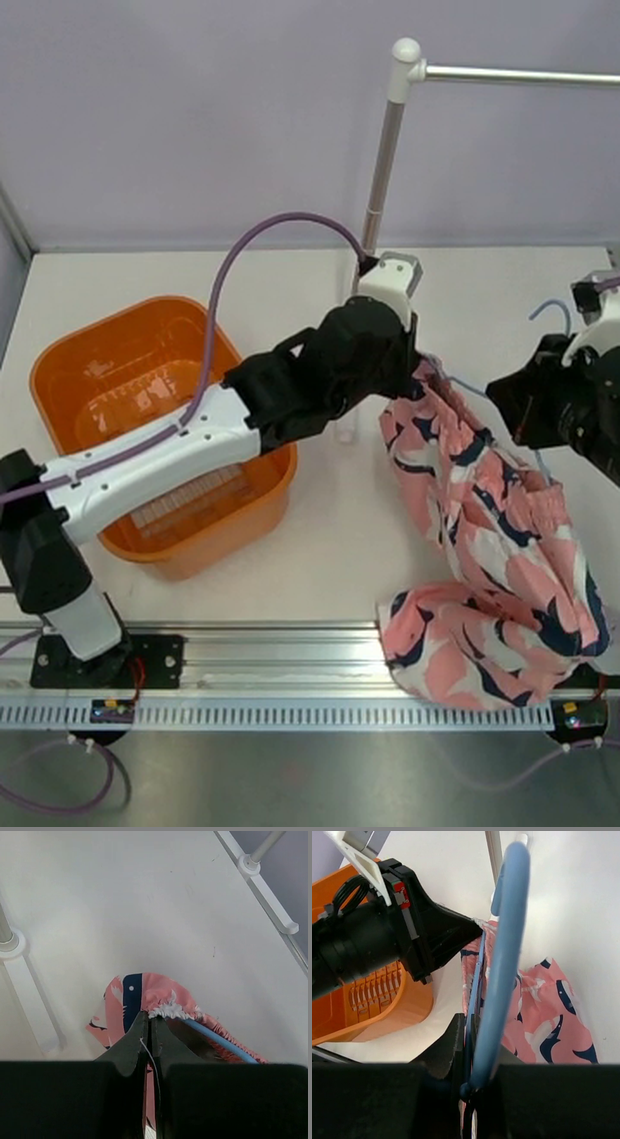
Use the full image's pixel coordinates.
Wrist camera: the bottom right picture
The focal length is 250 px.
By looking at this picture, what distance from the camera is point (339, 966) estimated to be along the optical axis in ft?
0.65

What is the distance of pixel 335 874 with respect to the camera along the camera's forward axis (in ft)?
1.90

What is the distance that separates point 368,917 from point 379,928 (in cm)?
1.2

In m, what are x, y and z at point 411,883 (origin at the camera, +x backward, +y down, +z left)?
(-0.200, -0.081, 0.043)

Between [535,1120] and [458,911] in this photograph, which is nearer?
[535,1120]

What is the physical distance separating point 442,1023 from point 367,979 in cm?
23.8

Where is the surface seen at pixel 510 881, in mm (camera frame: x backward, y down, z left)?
(-55, -22, -10)

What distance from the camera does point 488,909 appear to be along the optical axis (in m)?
0.62

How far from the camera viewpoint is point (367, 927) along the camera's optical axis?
0.20 m

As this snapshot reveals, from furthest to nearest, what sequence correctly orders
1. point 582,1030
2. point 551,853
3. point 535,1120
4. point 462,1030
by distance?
point 551,853 → point 582,1030 → point 462,1030 → point 535,1120

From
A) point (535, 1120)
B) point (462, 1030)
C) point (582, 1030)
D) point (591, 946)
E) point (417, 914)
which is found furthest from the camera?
point (591, 946)

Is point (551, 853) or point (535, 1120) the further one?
point (551, 853)

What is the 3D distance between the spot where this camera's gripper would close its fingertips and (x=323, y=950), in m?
0.12

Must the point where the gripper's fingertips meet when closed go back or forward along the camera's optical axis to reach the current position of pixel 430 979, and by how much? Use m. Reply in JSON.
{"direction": "forward", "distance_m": 0.098}

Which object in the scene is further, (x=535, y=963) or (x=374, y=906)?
(x=535, y=963)

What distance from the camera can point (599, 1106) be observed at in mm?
30

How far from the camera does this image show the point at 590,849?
0.58m

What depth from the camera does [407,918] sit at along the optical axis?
0.665 ft

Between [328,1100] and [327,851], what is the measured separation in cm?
104.2

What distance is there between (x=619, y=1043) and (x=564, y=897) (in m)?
0.33

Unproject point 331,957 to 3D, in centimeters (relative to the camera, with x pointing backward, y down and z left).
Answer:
(-19.3, -2.1, 10.3)

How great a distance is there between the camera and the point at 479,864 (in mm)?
671

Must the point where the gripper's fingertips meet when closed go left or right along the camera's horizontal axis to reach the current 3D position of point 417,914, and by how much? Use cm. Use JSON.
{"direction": "left", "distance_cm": 4.1}

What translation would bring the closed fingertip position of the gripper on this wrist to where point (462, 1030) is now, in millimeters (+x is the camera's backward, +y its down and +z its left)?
(36, 0, 3)

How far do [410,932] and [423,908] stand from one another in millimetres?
28

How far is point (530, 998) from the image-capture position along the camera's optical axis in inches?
19.40

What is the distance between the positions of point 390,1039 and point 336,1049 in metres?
0.16
